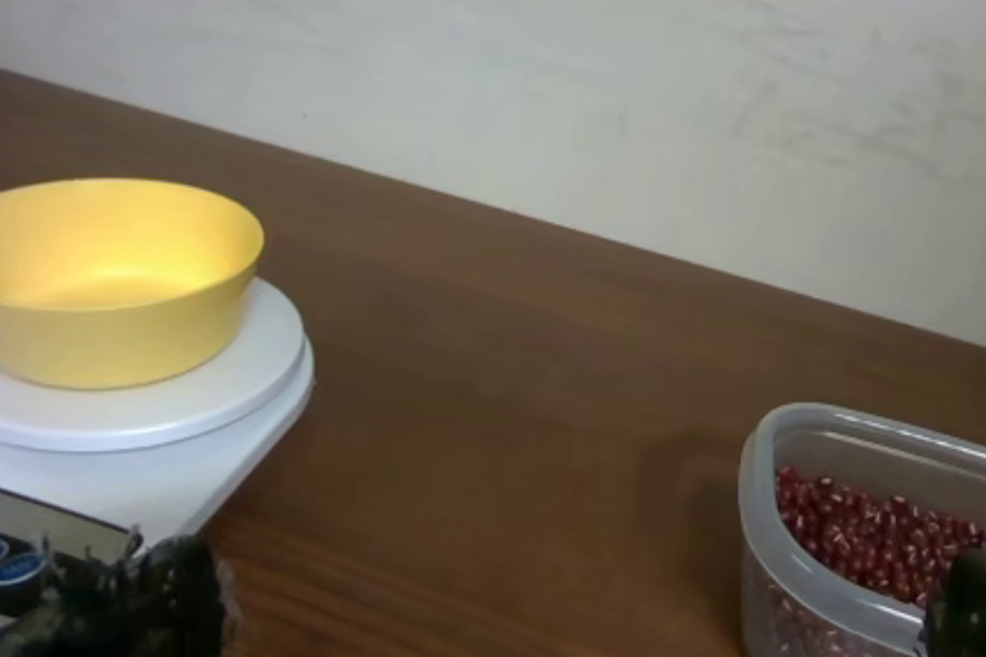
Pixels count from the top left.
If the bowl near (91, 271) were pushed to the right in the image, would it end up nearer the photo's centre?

yes

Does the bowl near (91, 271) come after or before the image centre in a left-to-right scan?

before

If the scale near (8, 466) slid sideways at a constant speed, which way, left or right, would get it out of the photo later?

right

